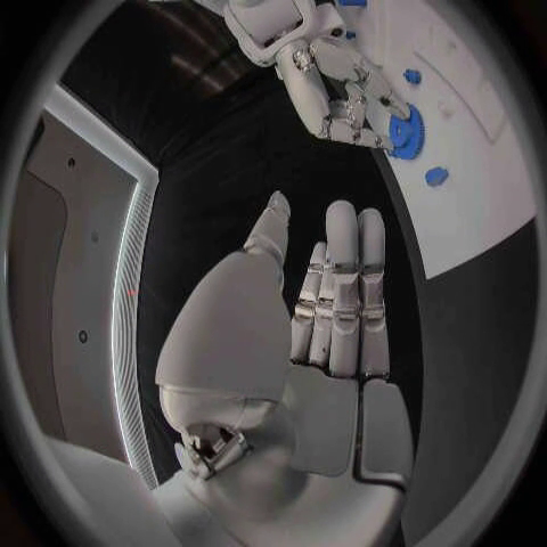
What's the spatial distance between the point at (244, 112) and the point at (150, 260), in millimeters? My estimate is 1305 mm.
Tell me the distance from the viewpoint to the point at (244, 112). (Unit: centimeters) The depth is 104.3 cm.
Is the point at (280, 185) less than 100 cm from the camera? Yep.
